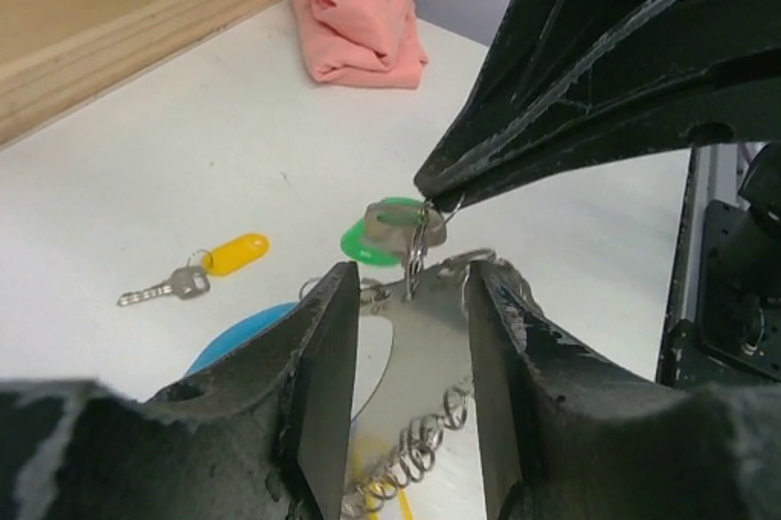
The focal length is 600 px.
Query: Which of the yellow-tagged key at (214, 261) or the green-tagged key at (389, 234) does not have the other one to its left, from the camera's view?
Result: the yellow-tagged key
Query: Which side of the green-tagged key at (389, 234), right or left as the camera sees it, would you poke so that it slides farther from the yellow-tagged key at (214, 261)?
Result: left
